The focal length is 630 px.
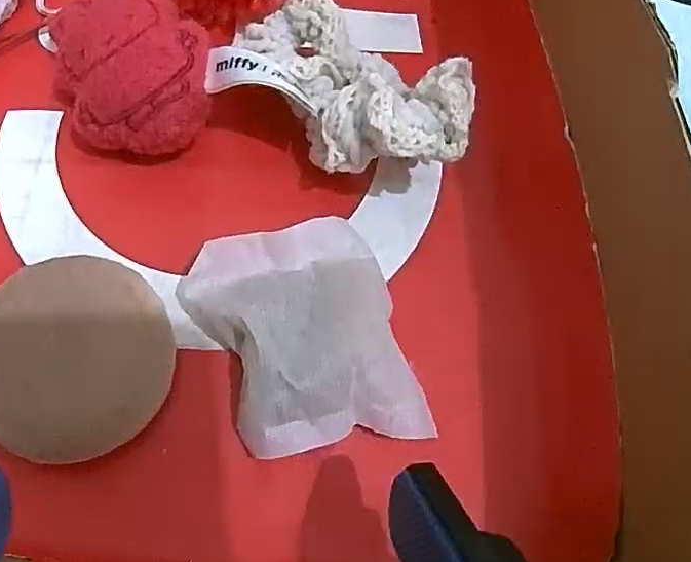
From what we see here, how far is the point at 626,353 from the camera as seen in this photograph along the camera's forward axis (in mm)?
129

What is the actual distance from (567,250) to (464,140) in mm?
38

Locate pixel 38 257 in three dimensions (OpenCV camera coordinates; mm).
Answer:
(-84, -7, 160)

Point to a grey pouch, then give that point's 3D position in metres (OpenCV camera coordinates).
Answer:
(310,346), at (-0.008, 0.015, 0.142)

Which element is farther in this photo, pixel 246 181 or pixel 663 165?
pixel 246 181

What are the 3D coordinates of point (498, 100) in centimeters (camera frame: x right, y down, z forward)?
(5.0, -5.6, 19.2)

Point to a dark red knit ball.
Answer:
[136, 74]

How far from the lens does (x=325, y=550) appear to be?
137 mm

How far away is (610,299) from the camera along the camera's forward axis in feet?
0.455

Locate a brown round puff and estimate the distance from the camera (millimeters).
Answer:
[74,372], 140 millimeters

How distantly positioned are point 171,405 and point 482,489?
79mm

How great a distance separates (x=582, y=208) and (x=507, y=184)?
30 mm

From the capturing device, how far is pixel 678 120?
0.367ft

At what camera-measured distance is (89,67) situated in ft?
0.527

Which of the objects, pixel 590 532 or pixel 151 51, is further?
pixel 151 51

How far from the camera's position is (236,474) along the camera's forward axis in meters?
0.143

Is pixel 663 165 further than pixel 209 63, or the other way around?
pixel 209 63

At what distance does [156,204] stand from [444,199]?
0.271 ft

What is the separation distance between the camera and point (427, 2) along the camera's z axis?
0.729 feet

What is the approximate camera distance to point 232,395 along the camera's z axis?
0.496 ft

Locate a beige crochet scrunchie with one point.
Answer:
(367, 95)

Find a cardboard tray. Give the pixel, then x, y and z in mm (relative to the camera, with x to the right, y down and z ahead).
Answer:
(664,228), at (66, -11, 117)
